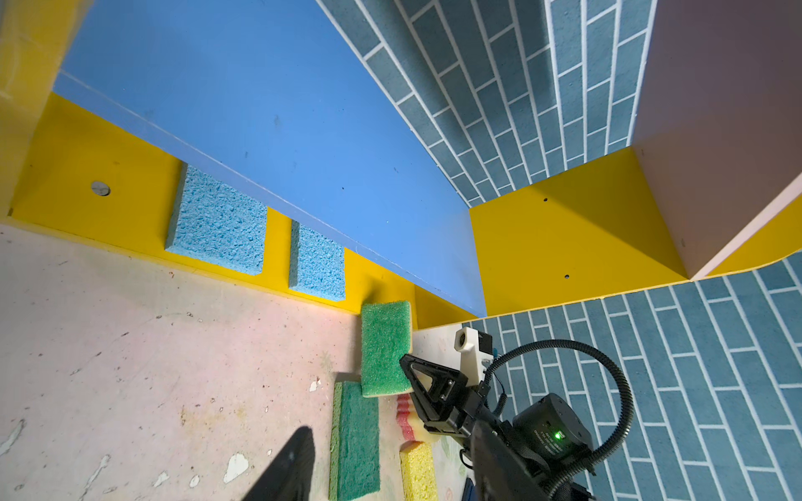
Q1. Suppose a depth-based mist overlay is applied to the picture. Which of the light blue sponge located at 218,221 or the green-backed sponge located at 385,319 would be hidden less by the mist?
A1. the light blue sponge

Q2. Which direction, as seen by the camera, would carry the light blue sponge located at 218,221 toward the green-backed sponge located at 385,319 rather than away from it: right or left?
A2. right

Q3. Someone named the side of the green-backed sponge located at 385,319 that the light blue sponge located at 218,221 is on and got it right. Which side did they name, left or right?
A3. left

